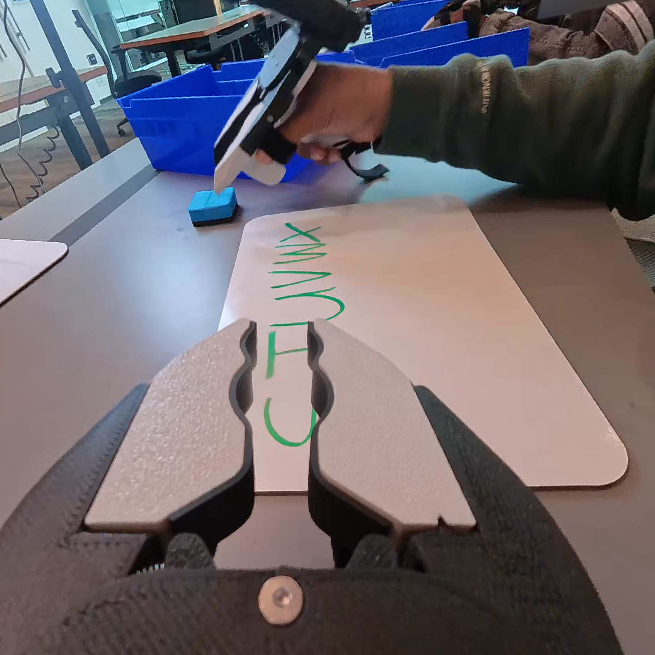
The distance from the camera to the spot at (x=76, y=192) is five hundred sixty millimetres.
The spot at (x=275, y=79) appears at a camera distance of three hundred twenty-six millimetres.
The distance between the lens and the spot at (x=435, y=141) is three hundred seventy millimetres.
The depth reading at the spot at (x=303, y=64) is three hundred twenty-one millimetres.
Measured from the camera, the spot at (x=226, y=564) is one hundred sixty-four millimetres away.
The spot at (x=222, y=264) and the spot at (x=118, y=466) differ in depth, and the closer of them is the spot at (x=118, y=466).
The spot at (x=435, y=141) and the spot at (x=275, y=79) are one hundred fifty-five millimetres apart.
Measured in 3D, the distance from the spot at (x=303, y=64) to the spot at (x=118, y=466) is three hundred fifty-four millimetres.
